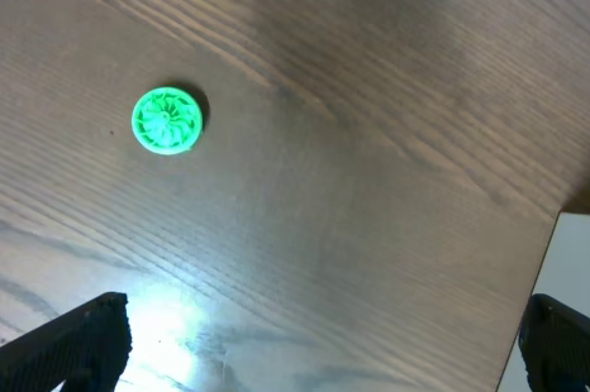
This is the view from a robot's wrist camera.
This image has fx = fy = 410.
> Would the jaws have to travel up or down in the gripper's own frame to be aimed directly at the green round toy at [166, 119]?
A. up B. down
B
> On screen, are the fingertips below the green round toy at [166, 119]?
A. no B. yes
B
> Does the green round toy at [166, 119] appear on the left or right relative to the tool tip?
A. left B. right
A
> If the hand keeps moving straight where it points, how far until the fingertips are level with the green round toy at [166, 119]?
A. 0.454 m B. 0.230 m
B
